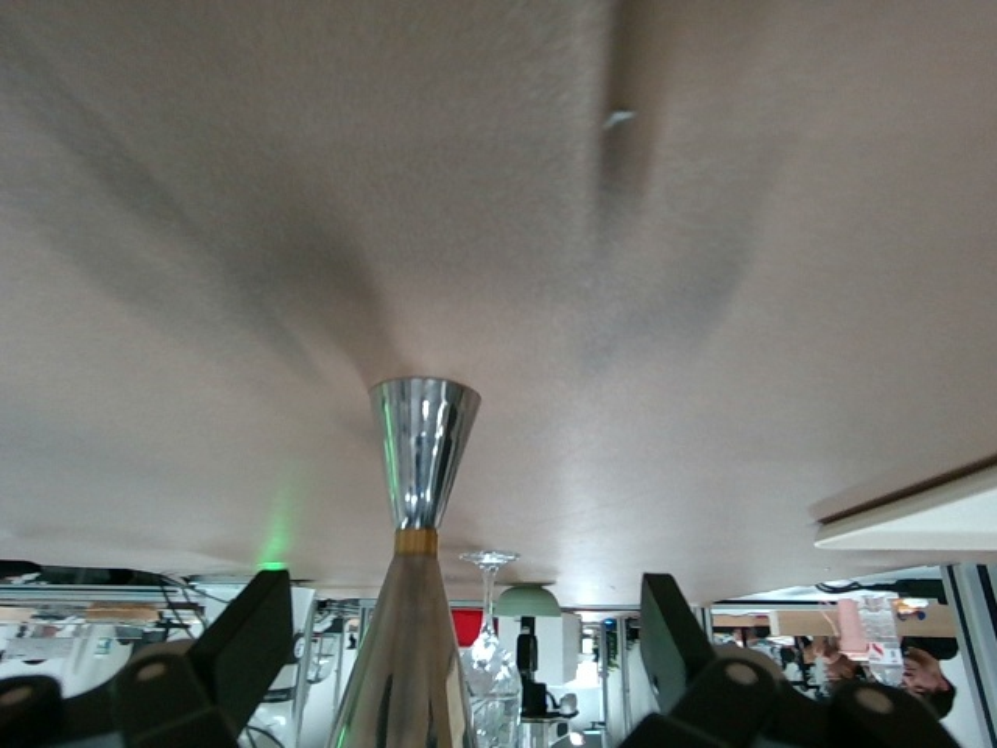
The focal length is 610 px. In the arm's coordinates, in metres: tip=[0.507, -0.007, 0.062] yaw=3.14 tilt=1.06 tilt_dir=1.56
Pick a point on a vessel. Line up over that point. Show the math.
Vessel: at (419, 454)
Going straight down, the gripper lands at: (470, 365)
Gap right in the image ~ -0.018 m
Gap up in the image ~ -0.022 m
Image right, in the arm's axes = (cos(yaw), sin(yaw)) = (cos(3.14), sin(3.14)) = (-1.000, 0.002)
Image up, in the arm's axes = (-sin(yaw), cos(yaw)) = (-0.002, -1.000)
Move = gap right * image right + gap up * image up = -0.018 * (-1.000, 0.002) + (-0.022) * (-0.002, -1.000) = (0.018, 0.022) m
Target = tip + move = (0.507, -0.007) + (0.018, 0.022) = (0.525, 0.015) m
Distance to move = sqrt(0.018**2 + 0.022**2) = 0.028 m
Lined up before moving (within 0.02 m)? 0.028 >= 0.02, so no
